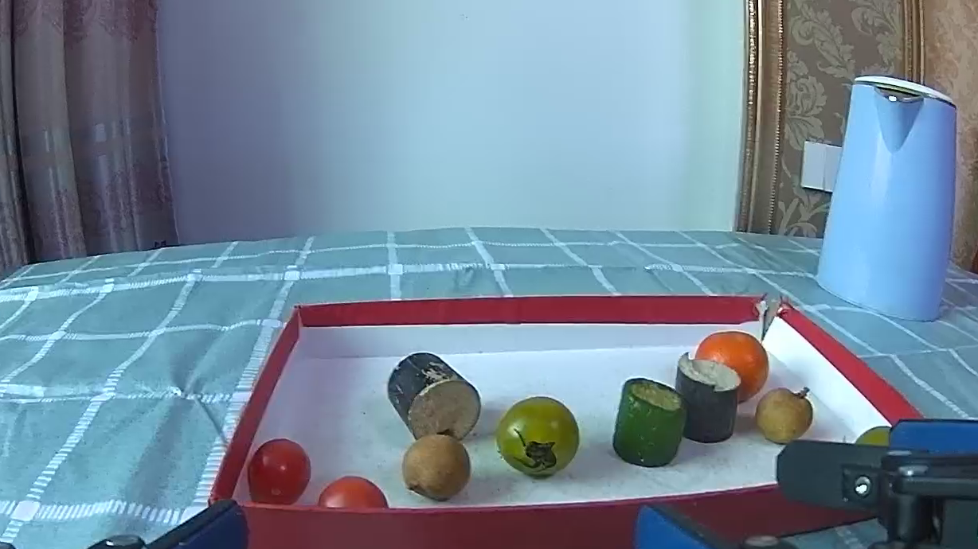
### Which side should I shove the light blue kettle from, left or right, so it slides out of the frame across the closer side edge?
Left.

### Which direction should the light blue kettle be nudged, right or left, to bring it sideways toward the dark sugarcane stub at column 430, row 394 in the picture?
Left.

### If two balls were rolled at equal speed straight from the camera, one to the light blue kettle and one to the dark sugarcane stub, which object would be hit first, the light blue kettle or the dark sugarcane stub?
The dark sugarcane stub.

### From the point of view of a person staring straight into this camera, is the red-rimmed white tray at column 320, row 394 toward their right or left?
Right.

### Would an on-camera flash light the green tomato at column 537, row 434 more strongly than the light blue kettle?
Yes.

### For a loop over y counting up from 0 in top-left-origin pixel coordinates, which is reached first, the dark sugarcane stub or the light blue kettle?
The light blue kettle.

